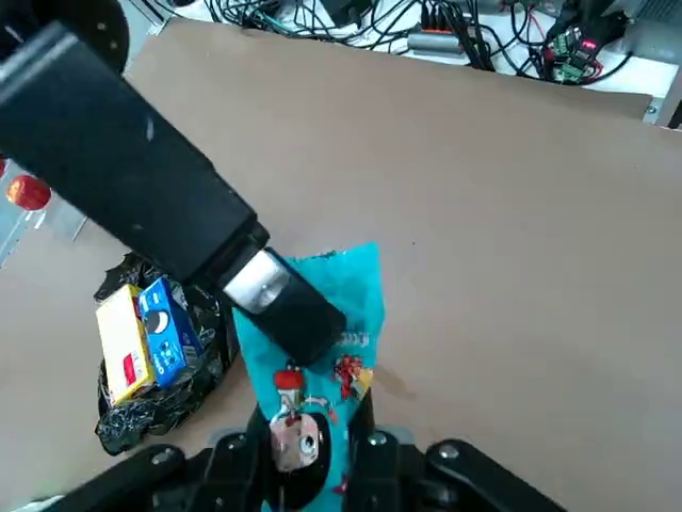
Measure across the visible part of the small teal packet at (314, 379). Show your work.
Actual size ~ 3.8 cm
Opposite edges: (253, 386), (372, 374)
Apparent size = sqrt((372 - 253)**2 + (386 - 374)**2) = 120 px
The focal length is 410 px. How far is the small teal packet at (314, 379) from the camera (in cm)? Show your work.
Distance from the camera = focal length * actual size / apparent size = 410 * 3.8 / 120 = 13.0 cm
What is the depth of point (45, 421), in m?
0.786
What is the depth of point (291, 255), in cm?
67.8
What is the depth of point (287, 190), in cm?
72.7
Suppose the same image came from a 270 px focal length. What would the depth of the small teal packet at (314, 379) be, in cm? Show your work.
Distance from the camera = focal length * actual size / apparent size = 270 * 3.8 / 120 = 8.6 cm
